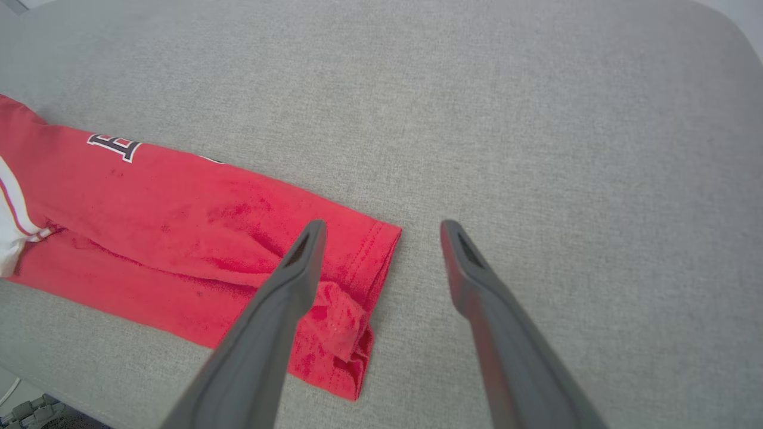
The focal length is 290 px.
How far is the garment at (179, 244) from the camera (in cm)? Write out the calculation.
Physical span ≈ 13.0 cm
Opposite edges: (151, 326), (209, 159)
Apparent span = √((209 - 151)² + (326 - 159)²) = 177 px
Distance = focal length × physical span / apparent span = 290 × 13.0 / 177 = 21.3 cm
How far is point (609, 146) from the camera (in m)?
0.21
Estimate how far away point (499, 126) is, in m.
0.23
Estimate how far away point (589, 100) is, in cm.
23.1
